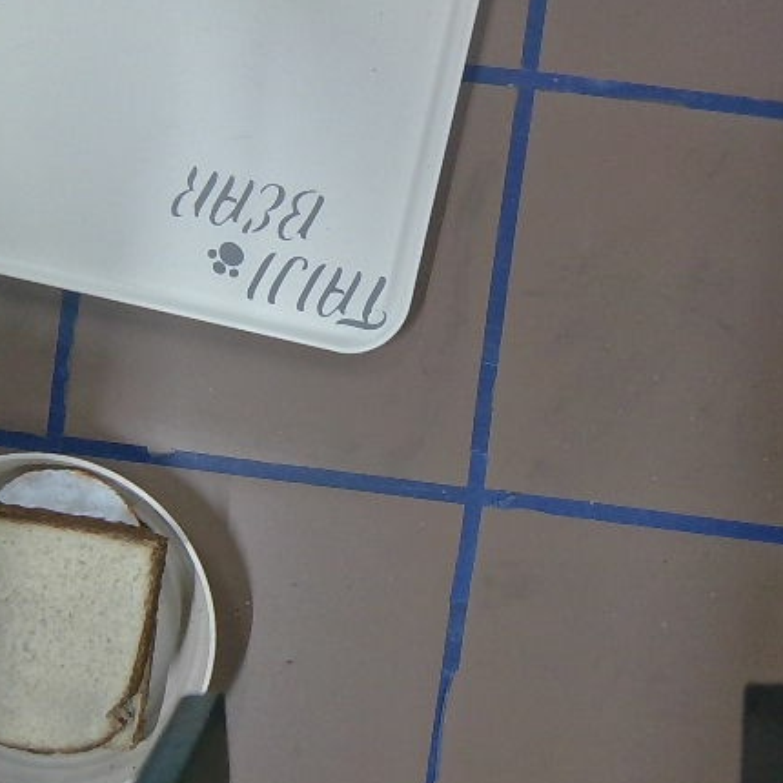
Operator: How far forward is the bread near <55, 589>, measured from the fingertips along where the gripper points, in mm? A rough figure will do.
Robot: 280
Operator: How far across, left or right, is the bread near <55, 589> from the jaws, in mm? A rough figure will do.
Robot: 204 left
